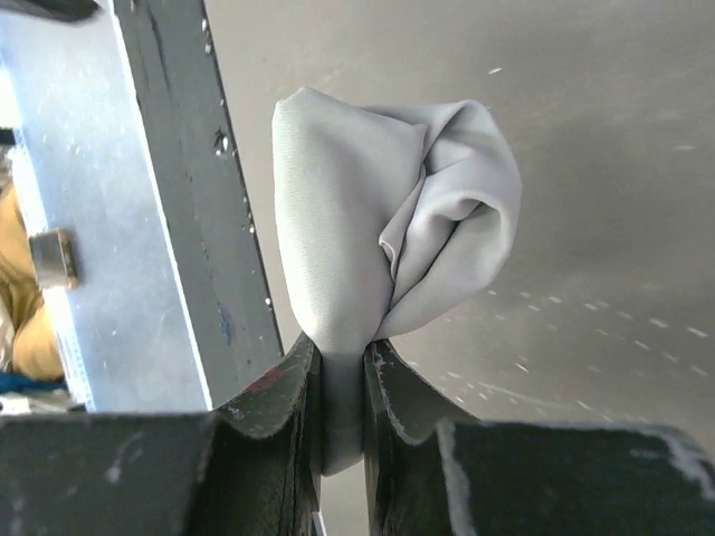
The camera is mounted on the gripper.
- the point at (x=581, y=259) depth (from camera): 17.9 cm
- the point at (x=578, y=403) depth (from camera): 19.1 cm
- the point at (x=619, y=134) depth (from camera): 16.2 cm
- the point at (x=384, y=472) depth (from camera): 5.9 cm
- the point at (x=565, y=178) depth (from camera): 17.7 cm
- the point at (x=591, y=375) depth (from camera): 18.5 cm
- real distance the point at (x=591, y=375) to the point at (x=565, y=178): 8.4 cm
- measured depth of the point at (x=111, y=82): 40.7 cm
